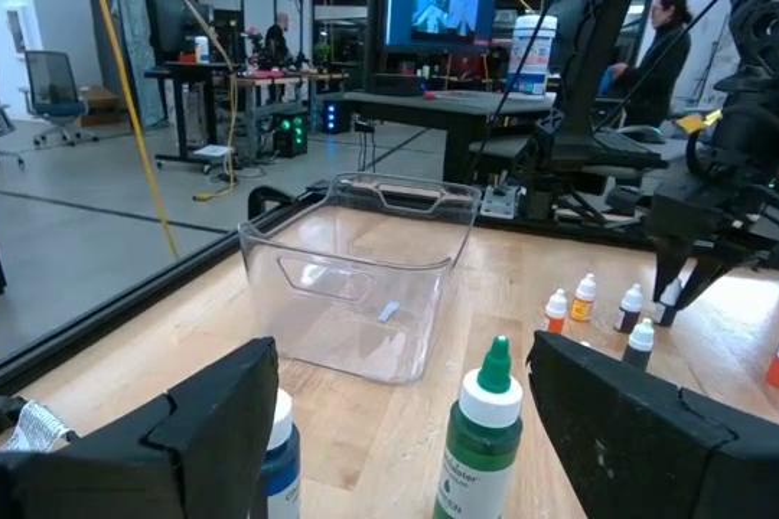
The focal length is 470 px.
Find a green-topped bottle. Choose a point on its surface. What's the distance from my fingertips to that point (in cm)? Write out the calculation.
Where the fingertips would meet: pixel (400, 346), depth ≈ 11.0 cm
Green-topped bottle: pixel (483, 431), depth ≈ 21.1 cm
Forward = object depth - fingertip depth = 21.1 - 11.0 = 10.1 cm
Right of the fingertips ≈ 4.7 cm
Down from the fingertips ≈ 5.7 cm
Distance = √(forward² + right² + down²) = √(10.1² + 4.7² + 5.7²) = 12.5 cm
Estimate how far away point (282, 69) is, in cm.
355.8
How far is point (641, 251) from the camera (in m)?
0.670
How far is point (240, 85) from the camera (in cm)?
333.8
